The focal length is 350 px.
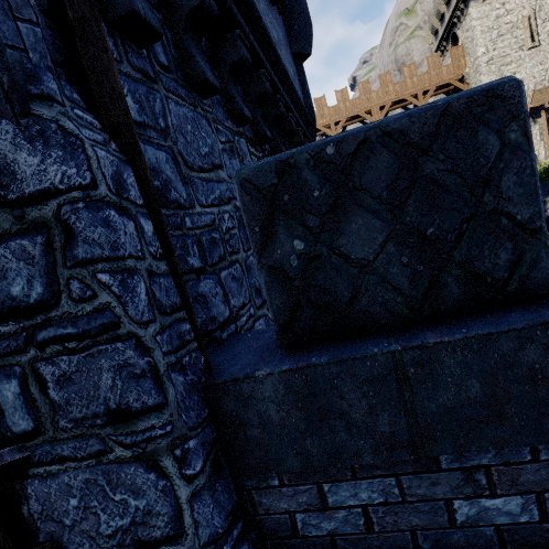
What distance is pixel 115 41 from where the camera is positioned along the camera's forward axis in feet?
7.31

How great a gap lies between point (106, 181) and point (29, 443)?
125 cm

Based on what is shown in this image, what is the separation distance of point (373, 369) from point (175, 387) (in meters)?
0.87

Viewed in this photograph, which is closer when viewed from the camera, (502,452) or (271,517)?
(502,452)

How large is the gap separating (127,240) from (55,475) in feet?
3.77

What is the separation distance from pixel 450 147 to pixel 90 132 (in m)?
1.54

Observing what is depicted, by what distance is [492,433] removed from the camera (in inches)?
56.5

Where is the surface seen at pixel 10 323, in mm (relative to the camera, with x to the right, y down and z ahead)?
(-1125, 214, 1542)

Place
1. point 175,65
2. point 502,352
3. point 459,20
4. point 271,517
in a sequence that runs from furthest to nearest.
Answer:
point 459,20 → point 175,65 → point 271,517 → point 502,352

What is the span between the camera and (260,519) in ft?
5.82

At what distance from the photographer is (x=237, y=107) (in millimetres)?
4093

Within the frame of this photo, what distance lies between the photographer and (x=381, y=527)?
1.62 m

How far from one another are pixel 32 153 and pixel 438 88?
38.8 meters

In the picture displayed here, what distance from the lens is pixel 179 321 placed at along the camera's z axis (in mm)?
1705

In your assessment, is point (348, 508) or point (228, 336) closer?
point (348, 508)

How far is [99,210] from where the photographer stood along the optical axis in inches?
56.8

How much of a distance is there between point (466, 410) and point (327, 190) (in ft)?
3.86

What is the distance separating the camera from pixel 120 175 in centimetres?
158

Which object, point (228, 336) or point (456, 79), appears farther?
point (456, 79)

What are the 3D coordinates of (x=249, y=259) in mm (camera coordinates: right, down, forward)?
(-243, -140, 3585)

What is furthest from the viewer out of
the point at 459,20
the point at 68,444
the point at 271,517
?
the point at 459,20

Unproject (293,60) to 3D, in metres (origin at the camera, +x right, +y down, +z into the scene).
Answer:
(0.49, -5.22, 9.00)

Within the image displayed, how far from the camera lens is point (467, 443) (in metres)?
1.46
